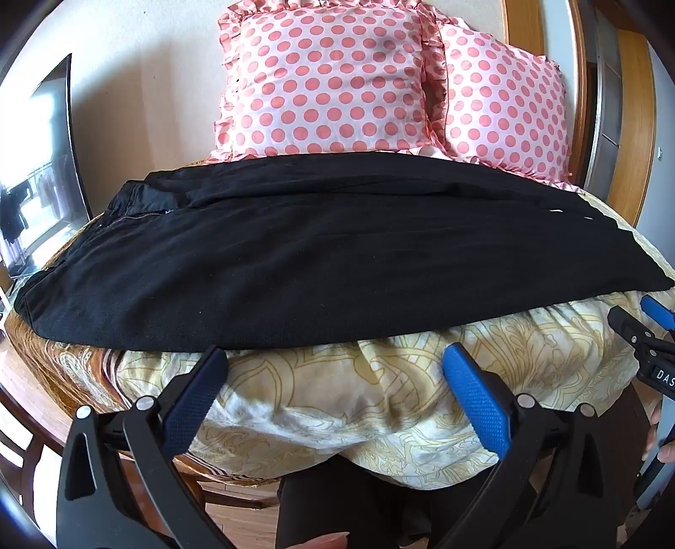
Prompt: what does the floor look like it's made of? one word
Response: Wood

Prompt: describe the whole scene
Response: A pair of black trousers is laid flat across a bed with a cream and gold patterned cover, and two pink polka-dot ruffled pillows sit behind it. A dark screen stands on the left and there is wood trim on the right. Black gripper jaws with blue pads reach in from the bottom, and part of a second gripper shows at the right edge.

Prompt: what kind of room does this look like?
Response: It looks like a bedroom.

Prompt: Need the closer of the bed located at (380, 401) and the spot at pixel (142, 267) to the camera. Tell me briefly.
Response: The nearer one is the bed located at (380, 401).

